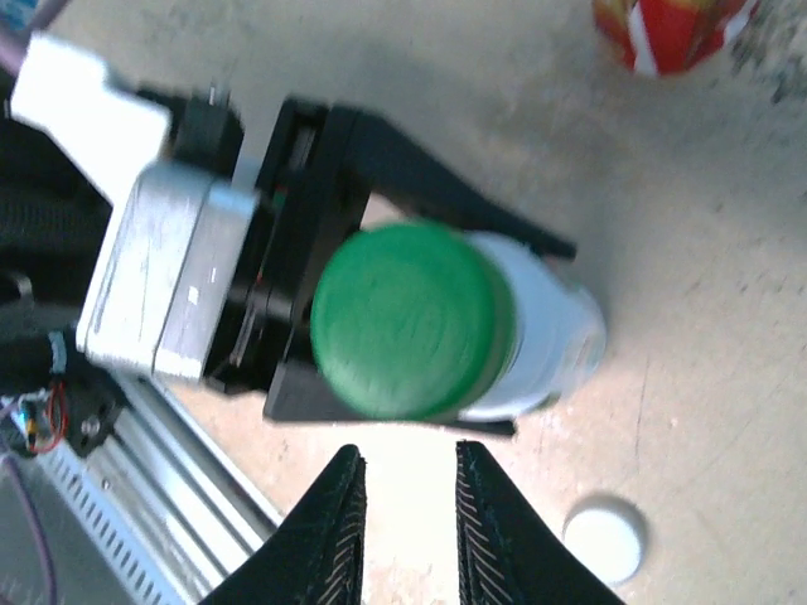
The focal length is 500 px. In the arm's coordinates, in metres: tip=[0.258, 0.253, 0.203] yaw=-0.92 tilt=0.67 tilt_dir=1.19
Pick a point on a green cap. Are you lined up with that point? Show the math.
Green cap: at (410, 322)
Spot straight below the gripper: (491, 417)
Gap right in the picture ≈ 0.003 m
Gap up in the picture ≈ 0.028 m
Picture right, in the arm's axes = (cos(yaw), sin(yaw)) = (cos(-0.92), sin(-0.92)) = (0.606, -0.796)
Picture up, in the arm's axes = (-sin(yaw), cos(yaw)) = (0.796, 0.606)
Move = gap right · picture right + gap up · picture up = 0.003 · (0.606, -0.796) + 0.028 · (0.796, 0.606) = (0.024, 0.015) m
Goal = tip + move = (0.258, 0.253) + (0.024, 0.015) = (0.282, 0.268) m
Distance to move = √(0.024² + 0.015²) = 0.028 m
Lined up (within 0.02 m)? 0.028 ≥ 0.02, so no
